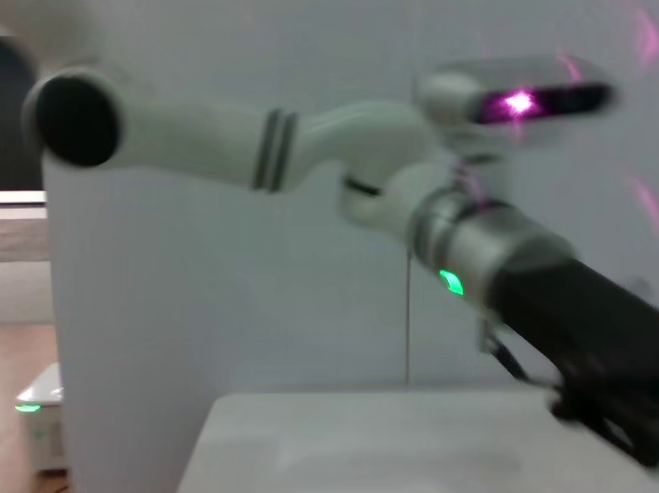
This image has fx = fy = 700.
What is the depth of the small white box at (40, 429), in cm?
215.3
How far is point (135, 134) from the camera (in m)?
0.475
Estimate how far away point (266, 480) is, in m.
0.609
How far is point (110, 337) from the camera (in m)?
0.769
